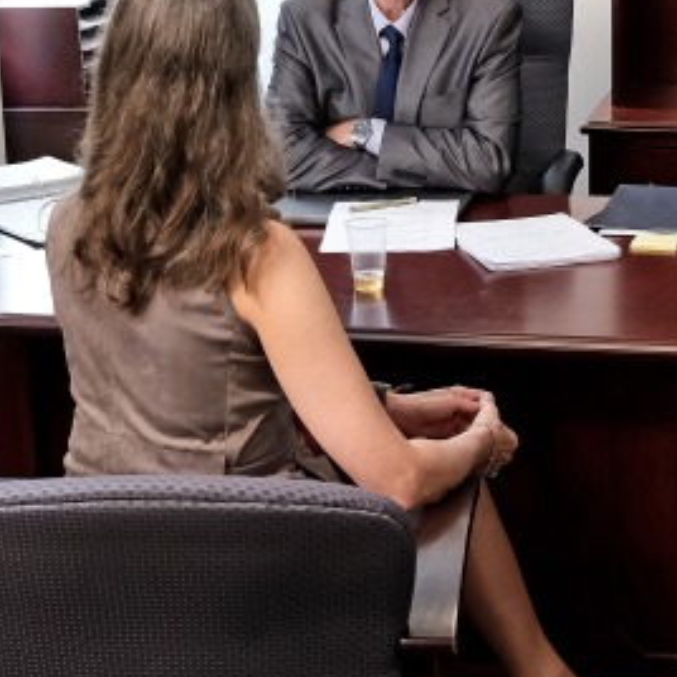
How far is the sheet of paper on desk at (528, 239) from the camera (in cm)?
279.5
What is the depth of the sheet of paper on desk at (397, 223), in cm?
293.8
